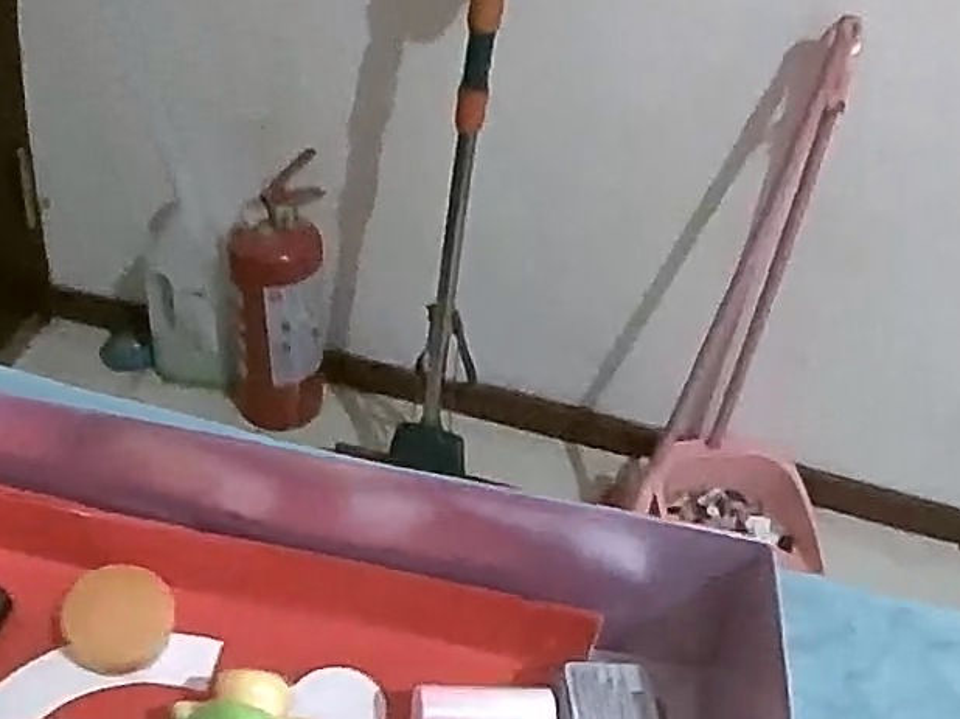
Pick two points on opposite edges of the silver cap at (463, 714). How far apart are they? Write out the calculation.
Real size ≈ 4.4 cm
Endpoints: (411, 713), (557, 716)
Size in pixels = √((557 - 411)² + (716 - 713)²) = 146 px
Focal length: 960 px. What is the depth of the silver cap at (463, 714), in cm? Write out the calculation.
Distance = focal length · real size / size in pixels = 960 · 4.4 / 146 = 28.9 cm
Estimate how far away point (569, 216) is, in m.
1.166
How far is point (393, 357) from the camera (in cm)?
137.6
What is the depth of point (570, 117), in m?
1.073
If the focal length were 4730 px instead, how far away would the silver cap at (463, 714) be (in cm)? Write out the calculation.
Distance = focal length · real size / size in pixels = 4730 · 4.4 / 146 = 142.5 cm
